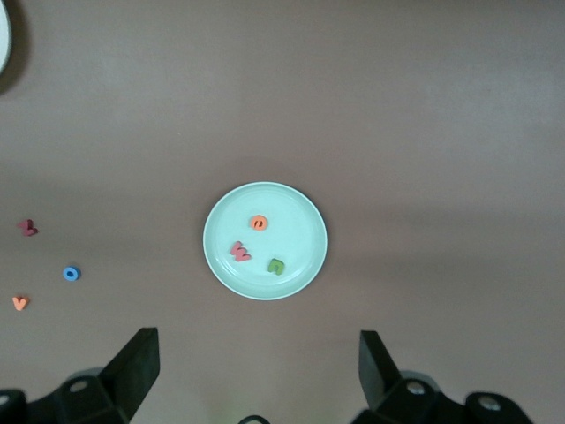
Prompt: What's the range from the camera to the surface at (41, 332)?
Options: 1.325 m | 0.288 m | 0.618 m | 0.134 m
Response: 0.618 m

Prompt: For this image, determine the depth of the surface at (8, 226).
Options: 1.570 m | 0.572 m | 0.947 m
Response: 0.572 m

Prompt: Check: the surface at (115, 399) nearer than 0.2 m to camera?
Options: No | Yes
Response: Yes

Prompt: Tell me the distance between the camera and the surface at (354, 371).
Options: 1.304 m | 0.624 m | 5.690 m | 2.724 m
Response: 0.624 m

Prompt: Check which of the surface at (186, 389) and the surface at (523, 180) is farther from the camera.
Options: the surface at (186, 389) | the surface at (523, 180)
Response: the surface at (186, 389)

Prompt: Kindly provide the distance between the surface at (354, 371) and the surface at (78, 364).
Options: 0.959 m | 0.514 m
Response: 0.514 m

